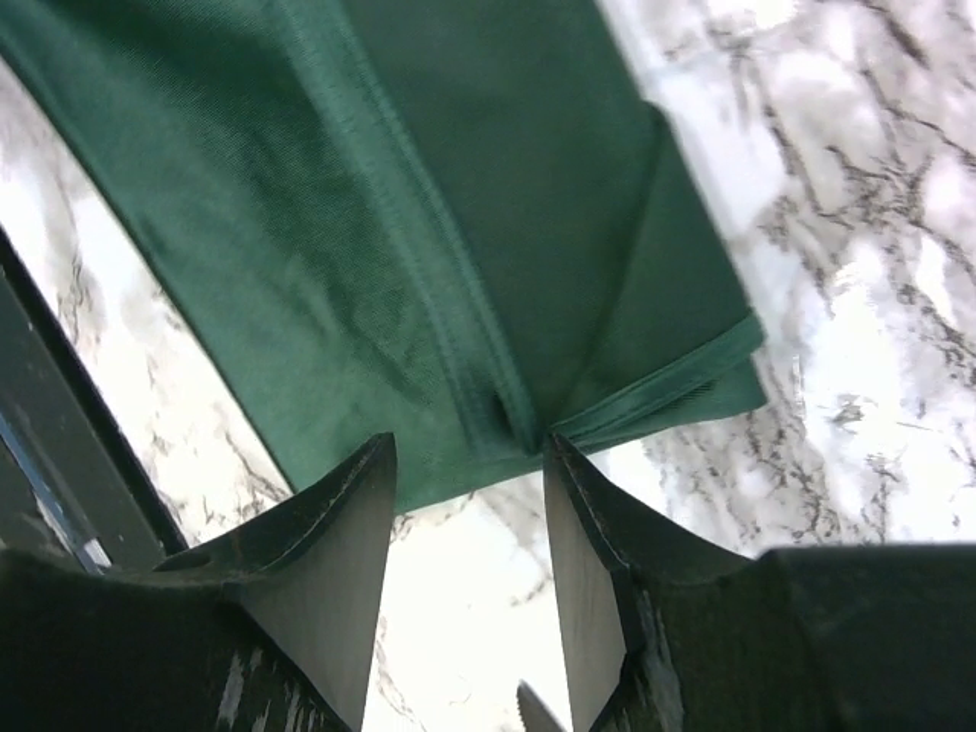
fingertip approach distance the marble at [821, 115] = 4.6 centimetres
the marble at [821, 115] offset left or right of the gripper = 7.9 centimetres right
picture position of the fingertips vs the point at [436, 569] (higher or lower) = higher
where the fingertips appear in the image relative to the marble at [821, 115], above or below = below
